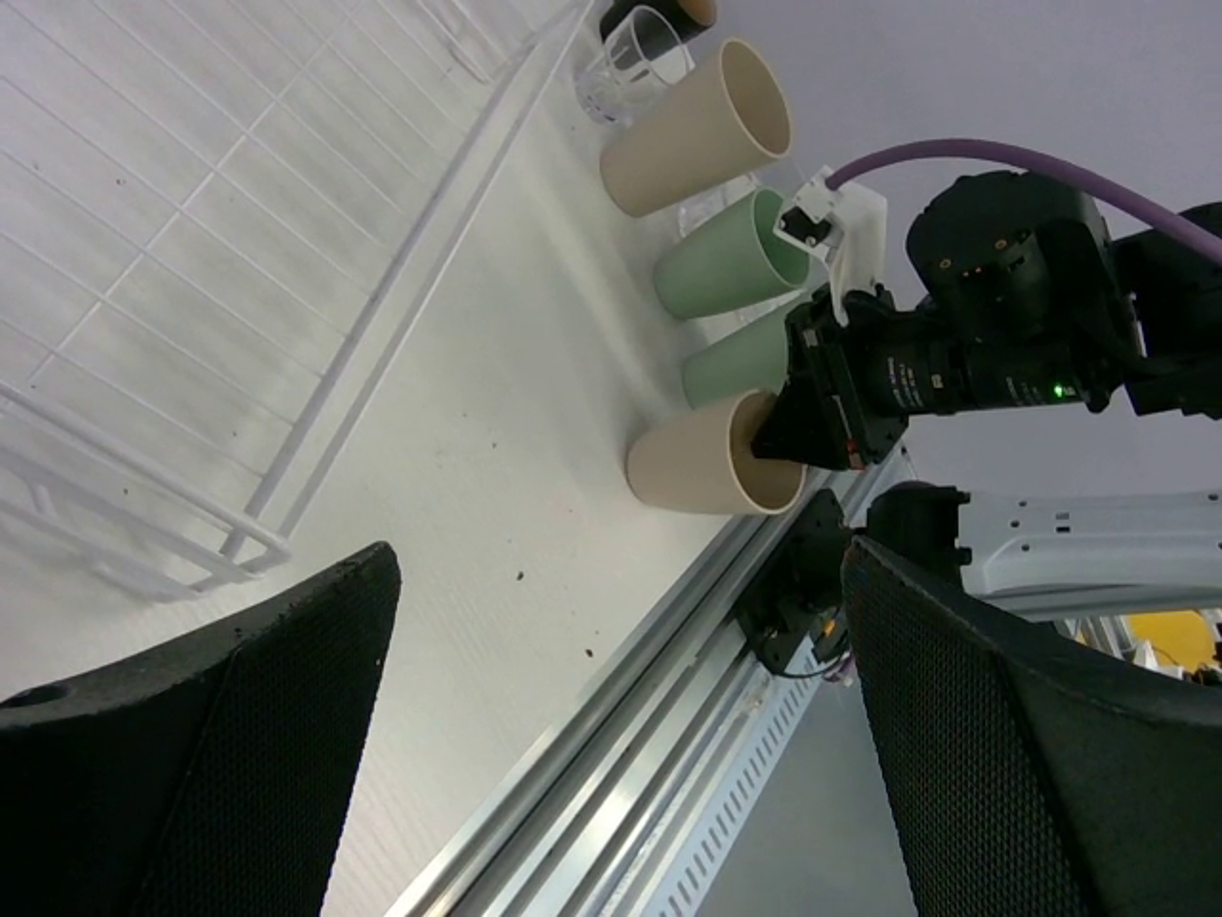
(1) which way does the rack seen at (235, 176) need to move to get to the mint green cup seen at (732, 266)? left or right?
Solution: right
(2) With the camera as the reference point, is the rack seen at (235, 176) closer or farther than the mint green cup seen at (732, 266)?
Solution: closer
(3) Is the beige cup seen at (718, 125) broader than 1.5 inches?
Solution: yes
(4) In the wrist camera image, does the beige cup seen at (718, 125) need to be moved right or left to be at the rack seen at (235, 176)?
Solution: left
